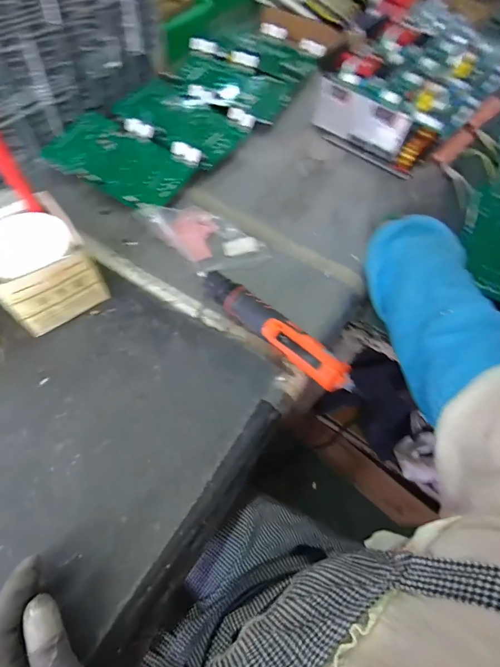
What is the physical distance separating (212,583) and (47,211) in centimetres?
53.5

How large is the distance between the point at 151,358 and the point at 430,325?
1.080 ft

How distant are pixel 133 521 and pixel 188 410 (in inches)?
5.16

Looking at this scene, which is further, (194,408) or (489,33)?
(489,33)

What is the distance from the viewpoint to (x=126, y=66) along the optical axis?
0.663 m

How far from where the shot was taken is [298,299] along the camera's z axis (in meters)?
0.554

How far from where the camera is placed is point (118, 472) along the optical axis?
0.410 metres

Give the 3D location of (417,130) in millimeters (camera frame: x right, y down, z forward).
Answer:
(306, -372, 671)

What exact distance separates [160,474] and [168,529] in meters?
0.057

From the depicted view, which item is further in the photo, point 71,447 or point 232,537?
point 232,537

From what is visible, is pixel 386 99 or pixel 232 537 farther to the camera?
pixel 386 99

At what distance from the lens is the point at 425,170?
677mm

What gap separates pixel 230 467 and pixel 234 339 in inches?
6.41

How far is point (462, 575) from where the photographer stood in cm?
22.4

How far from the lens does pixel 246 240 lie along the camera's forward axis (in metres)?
0.562

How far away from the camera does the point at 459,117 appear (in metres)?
0.654

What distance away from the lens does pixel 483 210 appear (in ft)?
2.046

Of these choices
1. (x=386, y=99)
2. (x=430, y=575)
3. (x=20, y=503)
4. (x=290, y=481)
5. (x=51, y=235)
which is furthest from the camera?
(x=290, y=481)

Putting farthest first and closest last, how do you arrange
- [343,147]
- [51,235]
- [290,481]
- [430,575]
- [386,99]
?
[290,481] > [343,147] > [386,99] > [51,235] > [430,575]

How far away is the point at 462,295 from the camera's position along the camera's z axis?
0.371 meters

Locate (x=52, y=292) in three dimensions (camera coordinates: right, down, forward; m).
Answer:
(-0.233, -0.049, 0.434)

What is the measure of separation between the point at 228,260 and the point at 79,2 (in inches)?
17.15

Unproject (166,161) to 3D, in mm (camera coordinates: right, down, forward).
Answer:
(-138, -285, 607)
